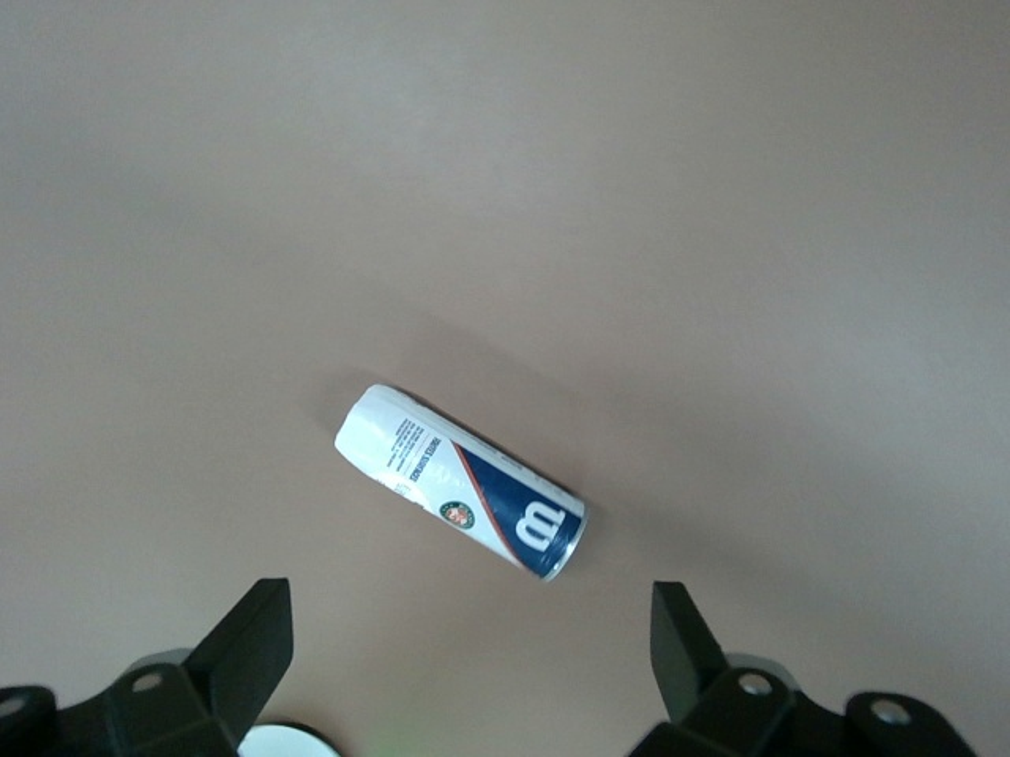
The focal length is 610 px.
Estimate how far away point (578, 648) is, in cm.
58.0
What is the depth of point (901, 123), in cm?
45.5
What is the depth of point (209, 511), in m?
0.59
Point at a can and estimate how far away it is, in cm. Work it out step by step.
Location: (478, 489)
Edges: (349, 412), (575, 548)
Apparent span = √((575 - 349)² + (548 - 412)²) = 264 px
Actual span ≈ 21.2 cm
Depth = focal length · actual span / apparent span = 610 · 21.2 / 264 = 49.0 cm
